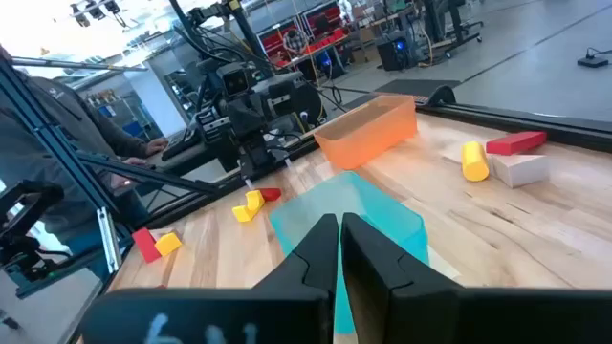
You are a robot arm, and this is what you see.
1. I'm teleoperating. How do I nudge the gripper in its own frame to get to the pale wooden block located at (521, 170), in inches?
It's 9.0 inches to the right, 2.5 inches down and 9.2 inches forward.
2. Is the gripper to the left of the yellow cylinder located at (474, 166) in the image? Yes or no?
Yes.
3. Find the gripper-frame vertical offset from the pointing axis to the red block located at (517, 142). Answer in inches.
The gripper's vertical error to the red block located at (517, 142), expressed in its own frame, is 1.6 inches down.
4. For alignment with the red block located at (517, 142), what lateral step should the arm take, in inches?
Close to 9.5 inches to the right.
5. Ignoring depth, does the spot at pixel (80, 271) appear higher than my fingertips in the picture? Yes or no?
No.
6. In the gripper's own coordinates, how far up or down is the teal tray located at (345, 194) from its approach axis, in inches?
The up/down move of the end effector in its own frame that lines it up with the teal tray located at (345, 194) is 4.9 inches down.
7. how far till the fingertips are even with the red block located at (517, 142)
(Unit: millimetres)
Approx. 269 millimetres.
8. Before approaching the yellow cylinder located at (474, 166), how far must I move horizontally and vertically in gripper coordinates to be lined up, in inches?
To line the gripper up with the yellow cylinder located at (474, 166) in its own frame, it should move 7.7 inches to the right and 2.9 inches down.
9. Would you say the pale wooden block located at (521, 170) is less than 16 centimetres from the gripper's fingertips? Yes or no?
No.
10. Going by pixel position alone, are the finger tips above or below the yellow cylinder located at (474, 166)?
In the photo, the finger tips are below the yellow cylinder located at (474, 166).
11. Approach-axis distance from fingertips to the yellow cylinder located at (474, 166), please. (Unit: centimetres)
I'd say 27.4 centimetres.
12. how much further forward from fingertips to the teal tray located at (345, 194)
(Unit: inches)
Close to 11.9 inches.
